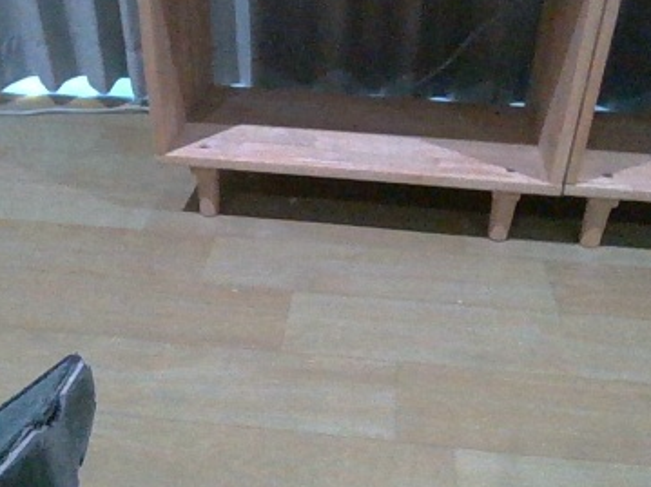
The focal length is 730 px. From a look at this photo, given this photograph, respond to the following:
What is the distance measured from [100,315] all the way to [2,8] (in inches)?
27.85

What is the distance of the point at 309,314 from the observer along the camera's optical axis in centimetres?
95.6

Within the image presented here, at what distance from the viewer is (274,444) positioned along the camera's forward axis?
0.779 metres

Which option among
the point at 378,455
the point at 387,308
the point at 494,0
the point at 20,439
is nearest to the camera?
the point at 20,439

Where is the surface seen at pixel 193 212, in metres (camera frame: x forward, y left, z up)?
(1.157, 0.212, 0.049)

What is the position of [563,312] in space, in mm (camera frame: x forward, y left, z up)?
(971, -317, -92)

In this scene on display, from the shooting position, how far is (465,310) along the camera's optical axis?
3.182 ft

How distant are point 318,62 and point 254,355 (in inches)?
23.80

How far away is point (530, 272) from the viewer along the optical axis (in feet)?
3.417

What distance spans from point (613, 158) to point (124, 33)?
892 millimetres

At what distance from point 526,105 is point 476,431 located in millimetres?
643

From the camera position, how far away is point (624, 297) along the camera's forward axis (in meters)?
0.999

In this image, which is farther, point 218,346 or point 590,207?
point 590,207

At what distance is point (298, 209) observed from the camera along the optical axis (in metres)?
1.179

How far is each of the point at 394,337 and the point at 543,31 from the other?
54.6 centimetres

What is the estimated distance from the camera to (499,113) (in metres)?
1.242

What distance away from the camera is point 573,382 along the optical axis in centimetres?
86.4

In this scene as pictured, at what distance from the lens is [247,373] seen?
86.4cm

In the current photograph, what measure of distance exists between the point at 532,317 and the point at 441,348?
14.3 cm

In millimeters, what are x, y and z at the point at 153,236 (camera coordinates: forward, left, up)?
(1096, 262, 11)

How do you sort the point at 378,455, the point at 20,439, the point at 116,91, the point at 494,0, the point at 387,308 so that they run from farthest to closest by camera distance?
the point at 116,91 > the point at 494,0 > the point at 387,308 > the point at 378,455 > the point at 20,439

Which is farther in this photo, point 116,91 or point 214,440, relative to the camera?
point 116,91
